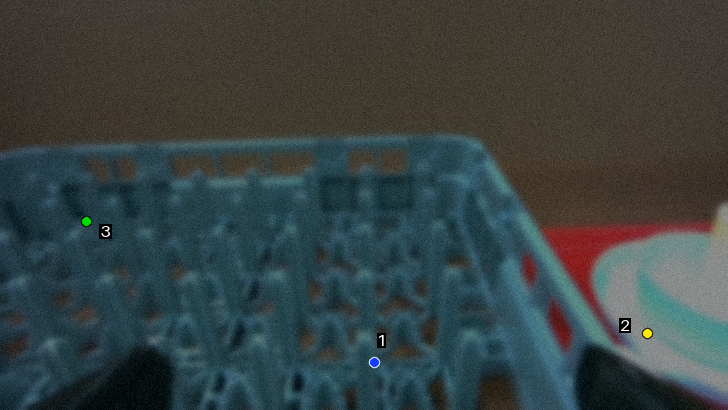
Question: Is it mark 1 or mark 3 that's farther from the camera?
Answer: mark 3

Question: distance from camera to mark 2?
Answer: 30.0cm

